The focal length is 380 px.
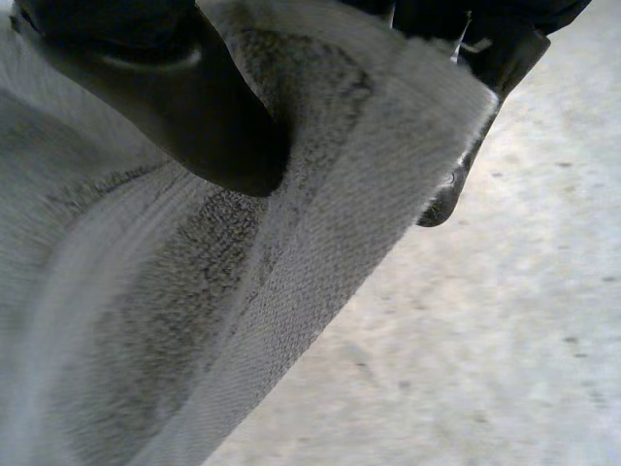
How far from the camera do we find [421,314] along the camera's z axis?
0.553m

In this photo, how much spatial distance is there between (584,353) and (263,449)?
46.6 centimetres

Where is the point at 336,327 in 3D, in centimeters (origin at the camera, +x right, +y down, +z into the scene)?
(4.1, 13.8, 53.8)

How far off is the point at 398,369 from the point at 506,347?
16.2 cm

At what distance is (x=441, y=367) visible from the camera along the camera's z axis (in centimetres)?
52.4

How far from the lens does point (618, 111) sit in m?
0.722

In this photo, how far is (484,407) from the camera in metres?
0.507

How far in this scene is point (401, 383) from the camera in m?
0.513

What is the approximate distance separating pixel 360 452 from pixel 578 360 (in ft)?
1.106

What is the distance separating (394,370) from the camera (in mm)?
519

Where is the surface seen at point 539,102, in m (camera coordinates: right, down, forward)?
(0.448, -0.245, 0.729)

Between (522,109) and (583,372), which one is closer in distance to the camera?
(583,372)

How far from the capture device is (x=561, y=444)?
493mm

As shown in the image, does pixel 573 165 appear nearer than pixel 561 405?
No

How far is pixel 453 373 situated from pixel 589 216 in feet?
1.191

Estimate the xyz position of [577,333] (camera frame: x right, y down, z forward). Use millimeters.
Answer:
(394, 151, 551)

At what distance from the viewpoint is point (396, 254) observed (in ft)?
1.928

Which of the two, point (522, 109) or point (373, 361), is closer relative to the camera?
point (373, 361)

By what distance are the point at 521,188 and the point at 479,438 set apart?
40.0cm

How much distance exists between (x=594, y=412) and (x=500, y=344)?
142 mm

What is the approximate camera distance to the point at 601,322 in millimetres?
558
